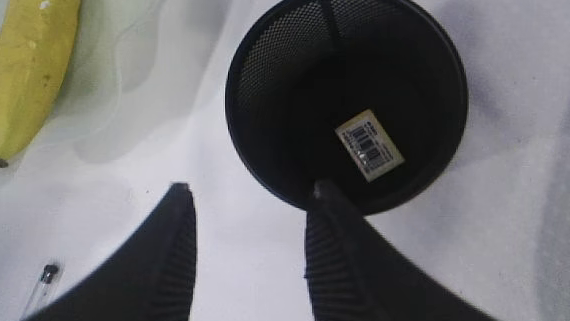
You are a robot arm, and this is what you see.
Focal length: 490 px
### How wide must the gripper open to fit around the barcode label? (Unit: cm) Return JSON.
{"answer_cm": 2.2}

### what depth is the barcode label at
(Unit: cm) Return JSON.
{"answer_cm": 25.6}

### If you measured the barcode label with a tape, what would you get along its longest side? (Unit: cm) Return JSON.
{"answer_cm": 3.3}

### If I drew a straight line from the holder near (280,52) to the barcode label near (369,145), how long would it be? (Unit: cm) Return JSON.
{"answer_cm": 7.9}

